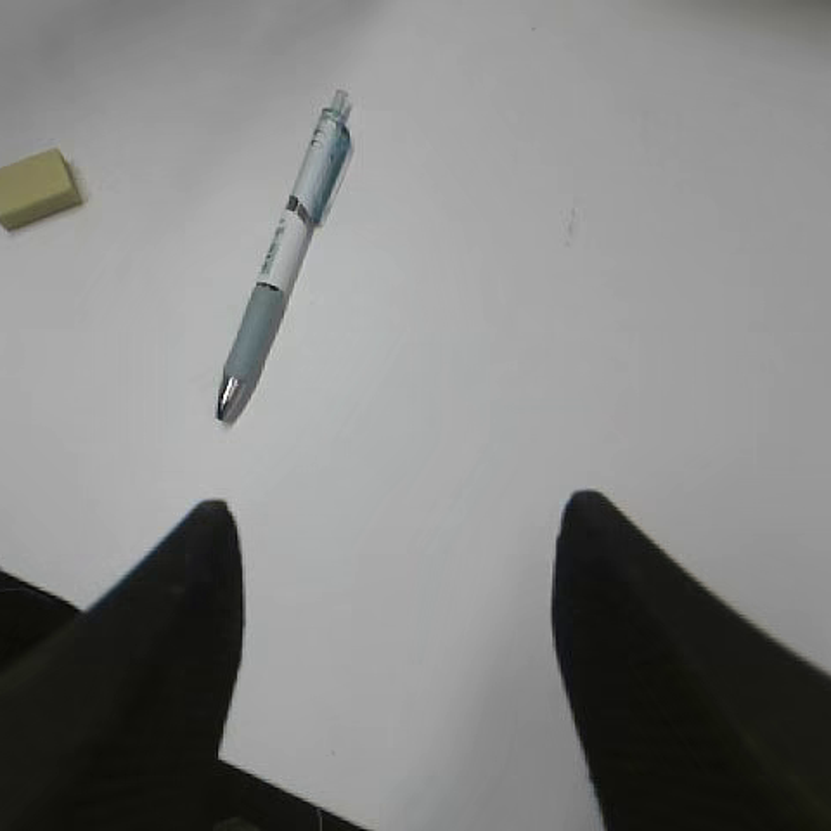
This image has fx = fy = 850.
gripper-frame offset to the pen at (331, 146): 2.4 centimetres left, then 1.8 centimetres up, then 25.4 centimetres forward
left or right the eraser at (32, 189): Left
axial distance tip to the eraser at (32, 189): 23.7 centimetres
